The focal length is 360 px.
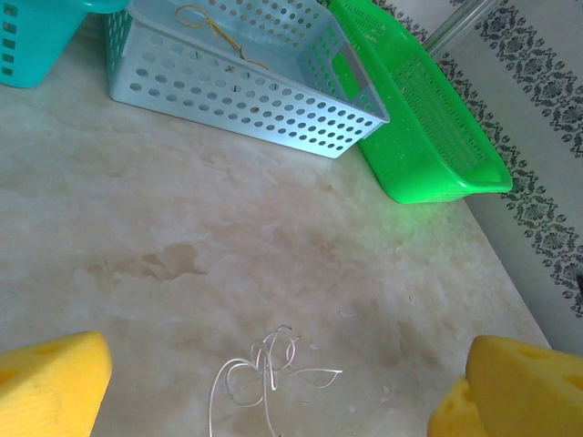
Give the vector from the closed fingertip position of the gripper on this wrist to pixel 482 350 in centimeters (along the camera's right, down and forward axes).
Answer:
(4.8, -0.2, -0.5)

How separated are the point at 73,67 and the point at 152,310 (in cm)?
20.8

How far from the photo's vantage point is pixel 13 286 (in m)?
0.19

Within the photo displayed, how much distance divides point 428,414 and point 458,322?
0.15 metres

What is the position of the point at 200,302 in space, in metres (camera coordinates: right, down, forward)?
(-0.059, 0.056, 0.248)

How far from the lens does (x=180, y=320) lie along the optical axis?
0.23 m

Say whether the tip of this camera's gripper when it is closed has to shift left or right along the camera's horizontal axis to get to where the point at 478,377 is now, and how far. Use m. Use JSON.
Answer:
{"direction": "right", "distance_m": 0.048}

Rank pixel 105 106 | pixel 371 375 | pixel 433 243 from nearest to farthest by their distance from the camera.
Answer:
pixel 105 106
pixel 371 375
pixel 433 243

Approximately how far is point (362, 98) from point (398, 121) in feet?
0.17

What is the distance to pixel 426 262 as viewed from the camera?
18.30 inches

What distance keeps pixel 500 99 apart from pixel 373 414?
2.216ft

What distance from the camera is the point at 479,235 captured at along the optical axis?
24.72 inches

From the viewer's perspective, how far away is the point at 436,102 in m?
0.64

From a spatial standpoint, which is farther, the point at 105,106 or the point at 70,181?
the point at 105,106

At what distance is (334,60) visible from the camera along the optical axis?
0.47m

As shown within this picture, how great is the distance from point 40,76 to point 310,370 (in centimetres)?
28.4

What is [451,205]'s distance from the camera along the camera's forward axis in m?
0.62

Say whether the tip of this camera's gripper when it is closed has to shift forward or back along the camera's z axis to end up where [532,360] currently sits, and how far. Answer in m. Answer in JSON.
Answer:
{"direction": "back", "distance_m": 0.018}

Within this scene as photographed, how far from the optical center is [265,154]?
1.237 feet

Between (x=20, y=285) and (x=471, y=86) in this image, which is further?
(x=471, y=86)

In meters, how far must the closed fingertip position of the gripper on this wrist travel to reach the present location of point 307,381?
0.19

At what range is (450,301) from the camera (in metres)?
0.45

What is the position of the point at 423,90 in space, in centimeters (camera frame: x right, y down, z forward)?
(25.2, -24.0, 65.2)

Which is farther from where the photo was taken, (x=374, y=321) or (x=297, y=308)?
(x=374, y=321)

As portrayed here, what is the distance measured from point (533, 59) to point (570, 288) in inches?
16.59

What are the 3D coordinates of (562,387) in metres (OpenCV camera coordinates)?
(0.051, 0.031, 0.066)

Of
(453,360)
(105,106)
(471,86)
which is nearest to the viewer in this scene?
(105,106)
